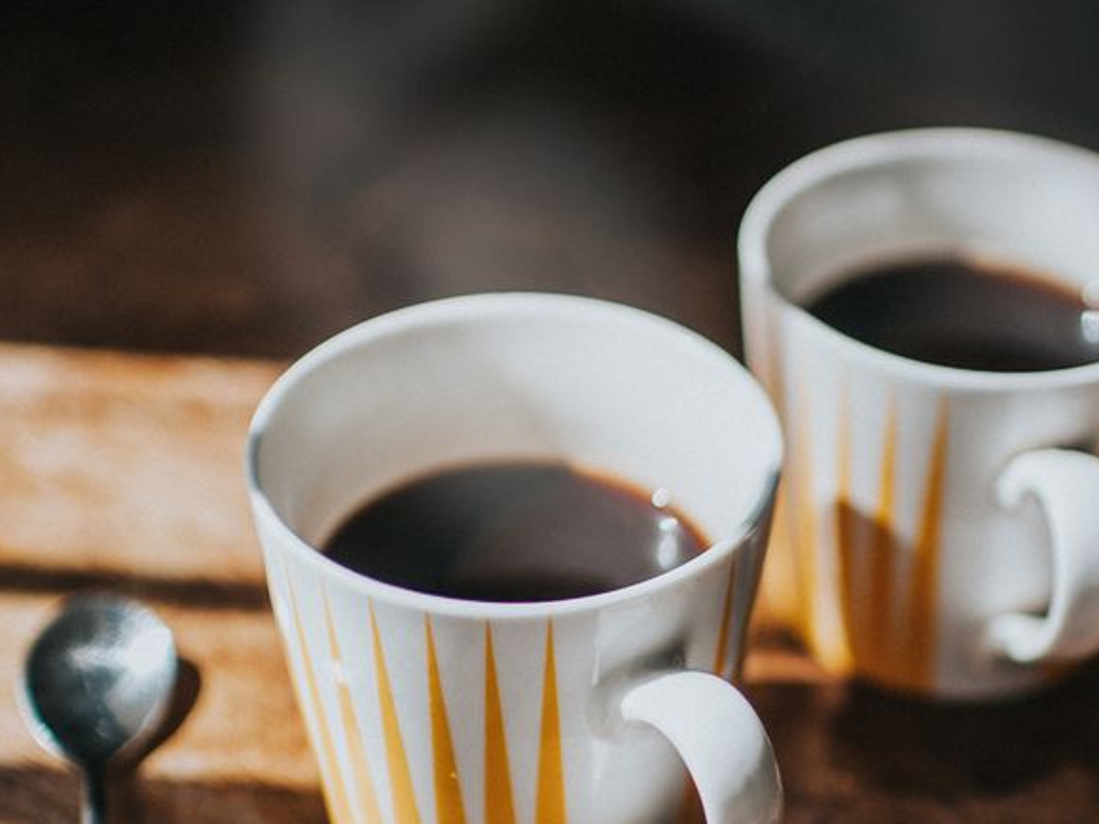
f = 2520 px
Which is more close to camera, the metal spoon or the white ceramic mug at [523, 688]? Answer in JSON. Answer: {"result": "white ceramic mug"}
Can you tell how far the black coffee in mug at [516, 535] is from the camera (inches)? Answer in JSON. Answer: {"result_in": 16.5}
In three-dimensional space, how far apart are pixel [535, 357] and the black coffee in mug at [516, 535] (inches)? Answer in JSON. Answer: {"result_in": 1.3}
What's the range from the camera to pixel [520, 726] (inches)? Answer in JSON. Answer: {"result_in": 15.0}
Report the depth value at the mug rim at [503, 311]. [inches] Answer in JSON. Answer: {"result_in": 16.8}
Please tell me the depth of pixel [849, 190] as seen from the camera. [inches] Answer in JSON. Answer: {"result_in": 18.8}
What's the depth to pixel [535, 357] (inches)? Answer in JSON. Answer: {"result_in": 17.0}
